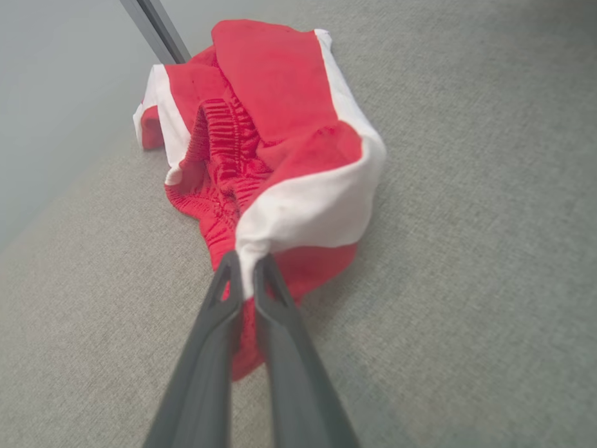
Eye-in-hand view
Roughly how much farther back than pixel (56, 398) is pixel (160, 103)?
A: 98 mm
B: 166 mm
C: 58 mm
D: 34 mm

C

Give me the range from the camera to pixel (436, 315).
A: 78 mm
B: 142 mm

B

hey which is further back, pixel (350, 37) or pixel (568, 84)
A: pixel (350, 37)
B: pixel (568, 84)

A

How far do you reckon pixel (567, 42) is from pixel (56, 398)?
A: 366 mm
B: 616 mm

A

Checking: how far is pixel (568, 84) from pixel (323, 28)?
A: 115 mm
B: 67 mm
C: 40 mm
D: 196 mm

D

